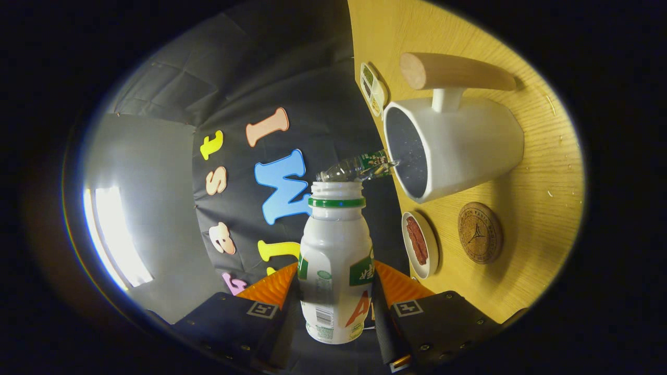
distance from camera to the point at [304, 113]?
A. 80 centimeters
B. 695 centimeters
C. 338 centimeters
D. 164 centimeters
A
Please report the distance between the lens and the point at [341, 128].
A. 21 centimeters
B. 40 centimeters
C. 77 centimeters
C
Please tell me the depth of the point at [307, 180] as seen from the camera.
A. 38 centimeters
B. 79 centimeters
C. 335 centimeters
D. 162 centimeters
B
